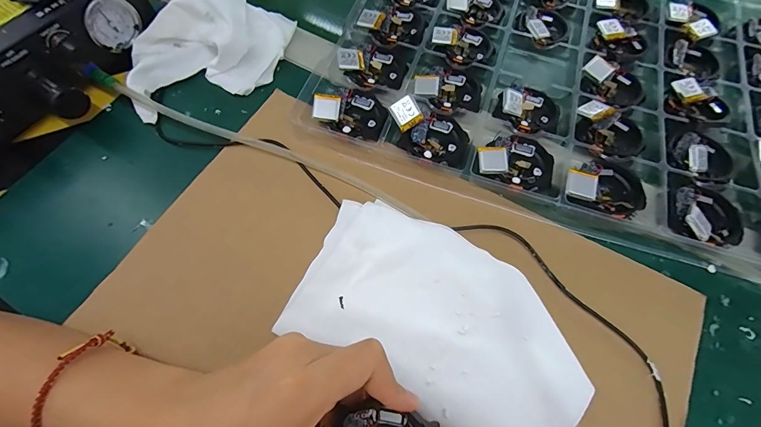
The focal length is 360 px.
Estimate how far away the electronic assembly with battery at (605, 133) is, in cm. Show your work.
Edges: (577, 114), (644, 147)
Physical span ≈ 6.1 cm
Apparent span = √((644 − 577)² + (147 − 114)²) = 75 px
Depth = focal length × physical span / apparent span = 360 × 6.1 / 75 = 29.3 cm
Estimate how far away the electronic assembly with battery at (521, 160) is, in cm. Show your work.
Edges: (476, 151), (552, 174)
Physical span ≈ 6.3 cm
Apparent span = √((552 − 476)² + (174 − 151)²) = 79 px
Depth = focal length × physical span / apparent span = 360 × 6.3 / 79 = 28.7 cm
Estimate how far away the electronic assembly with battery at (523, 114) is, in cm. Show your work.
Edges: (497, 101), (558, 120)
Physical span ≈ 5.4 cm
Apparent span = √((558 − 497)² + (120 − 101)²) = 64 px
Depth = focal length × physical span / apparent span = 360 × 5.4 / 64 = 30.4 cm
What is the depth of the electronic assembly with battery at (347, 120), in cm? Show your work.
Edges: (313, 97), (385, 121)
Physical span ≈ 6.4 cm
Apparent span = √((385 − 313)² + (121 − 97)²) = 76 px
Depth = focal length × physical span / apparent span = 360 × 6.4 / 76 = 30.3 cm
